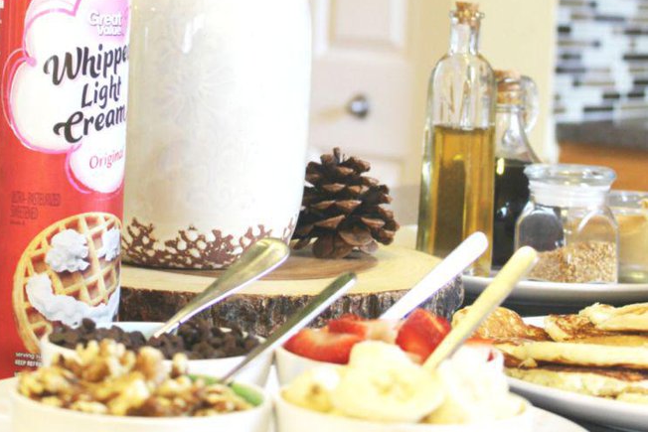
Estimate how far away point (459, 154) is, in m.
1.217
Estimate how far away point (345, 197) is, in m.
1.101
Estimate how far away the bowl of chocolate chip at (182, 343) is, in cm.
70.8
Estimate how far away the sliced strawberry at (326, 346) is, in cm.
69.7
